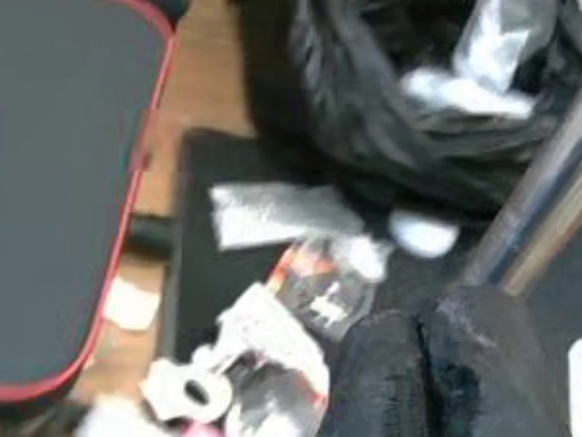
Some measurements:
depth gap the spot at (436, 108) vs the spot at (2, 346) (inches) = 24
which farther the spot at (346, 190) or the spot at (131, 114) = spot at (346, 190)
closer one (the spot at (18, 203), the spot at (420, 188)) = spot at (18, 203)
